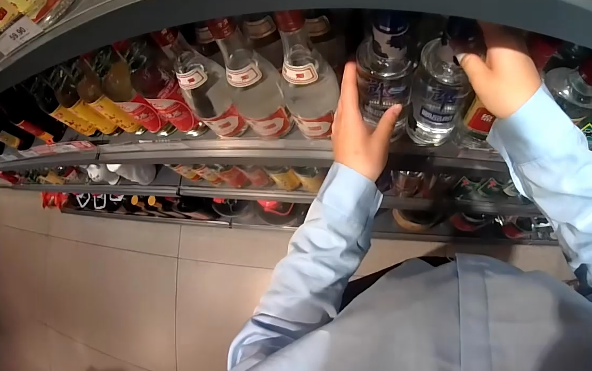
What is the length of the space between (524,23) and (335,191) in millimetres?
256

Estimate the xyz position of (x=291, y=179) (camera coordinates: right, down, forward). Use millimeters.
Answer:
(-10, -13, 783)

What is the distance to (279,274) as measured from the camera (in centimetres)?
36.9

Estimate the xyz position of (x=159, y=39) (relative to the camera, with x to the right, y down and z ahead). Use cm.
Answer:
(-16.3, -16.8, 33.0)

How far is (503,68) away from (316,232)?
250mm

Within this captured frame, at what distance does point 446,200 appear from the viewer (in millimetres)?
758

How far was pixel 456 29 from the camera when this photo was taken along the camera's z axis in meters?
0.26

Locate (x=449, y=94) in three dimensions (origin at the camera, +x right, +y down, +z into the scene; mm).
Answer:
(167, -106, 329)

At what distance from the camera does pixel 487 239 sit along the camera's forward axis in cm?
100.3

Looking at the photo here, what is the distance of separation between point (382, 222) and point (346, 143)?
0.90m

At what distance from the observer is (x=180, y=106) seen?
0.47 metres

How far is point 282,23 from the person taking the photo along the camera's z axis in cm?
29.4

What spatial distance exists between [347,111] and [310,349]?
0.820 ft

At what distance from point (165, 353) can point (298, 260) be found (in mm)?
1398

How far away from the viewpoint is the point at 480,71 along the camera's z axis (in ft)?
0.78

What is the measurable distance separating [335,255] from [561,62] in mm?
384

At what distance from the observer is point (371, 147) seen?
0.35m

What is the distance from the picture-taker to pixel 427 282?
229mm
